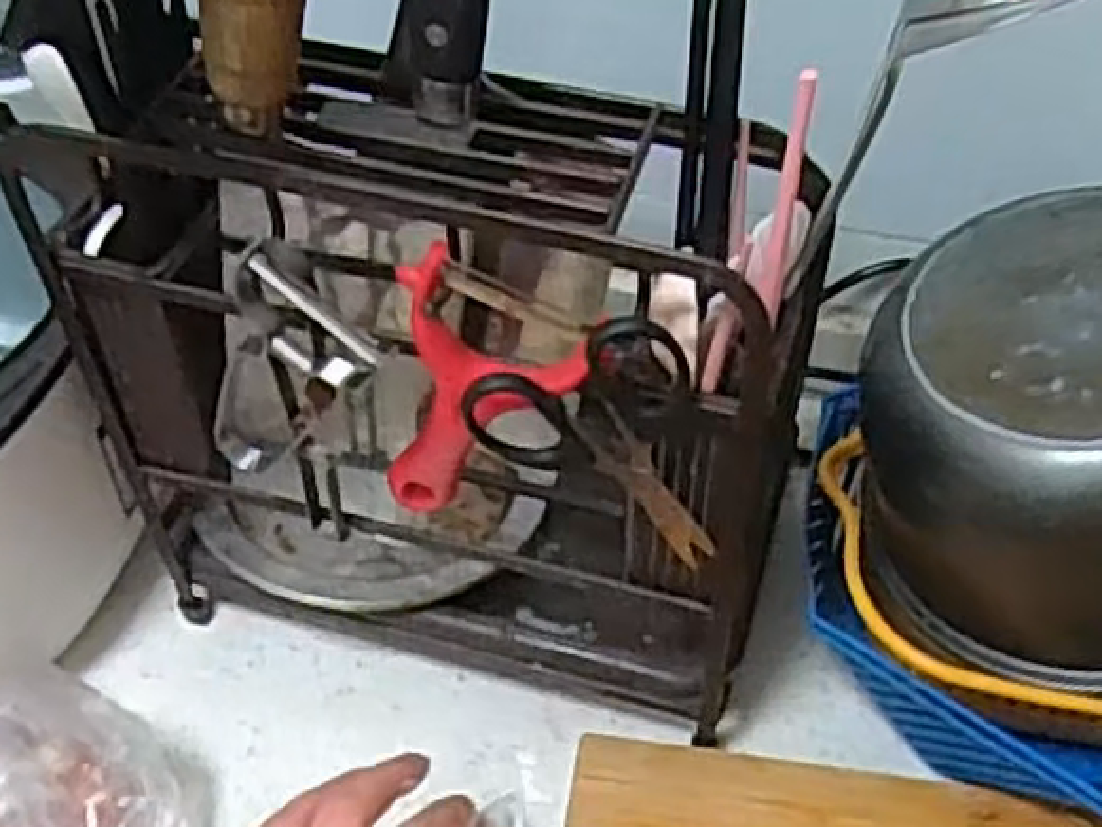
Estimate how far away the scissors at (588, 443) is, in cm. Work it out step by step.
Opposite edges: (462, 400), (716, 551)
True span across the view ≈ 10.1 cm
Span in pixels = √((716 − 462)² + (551 − 400)²) = 295 px
Focal length ≈ 1320 px
Depth = focal length × true span / span in pixels = 1320 × 10.1 / 295 = 45.2 cm
